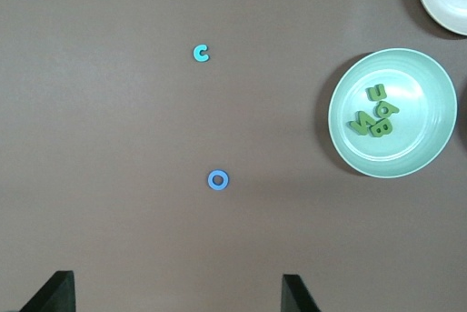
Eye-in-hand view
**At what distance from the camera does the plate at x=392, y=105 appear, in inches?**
21.8

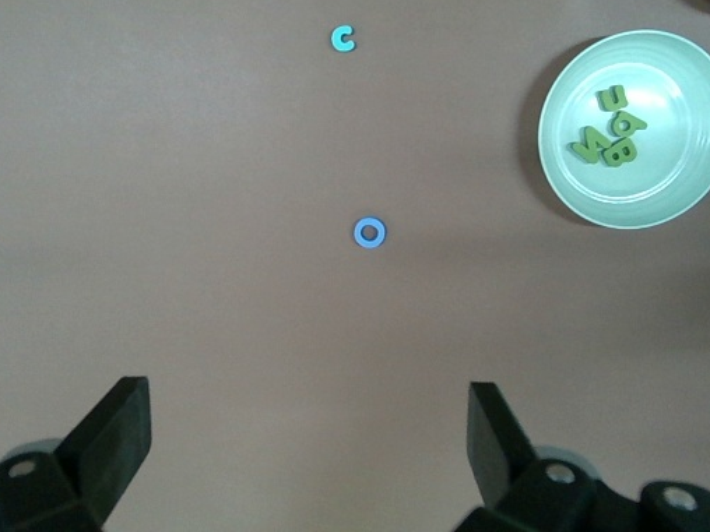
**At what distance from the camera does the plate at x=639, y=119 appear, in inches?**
21.8

